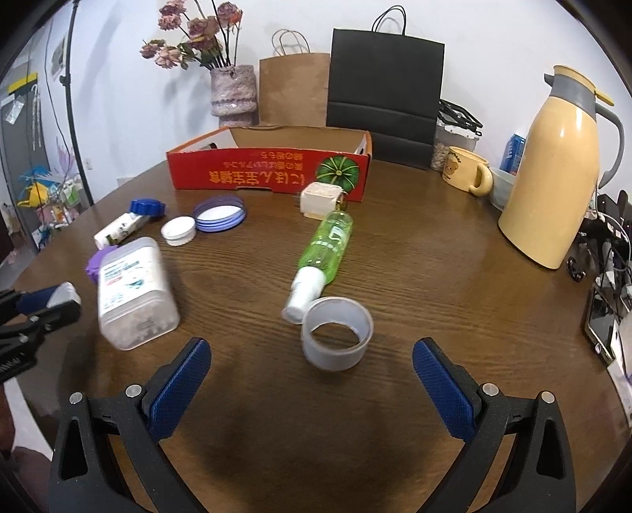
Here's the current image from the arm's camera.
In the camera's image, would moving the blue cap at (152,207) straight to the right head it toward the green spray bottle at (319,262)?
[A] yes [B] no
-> A
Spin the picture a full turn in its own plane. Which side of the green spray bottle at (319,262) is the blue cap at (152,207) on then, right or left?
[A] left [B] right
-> A
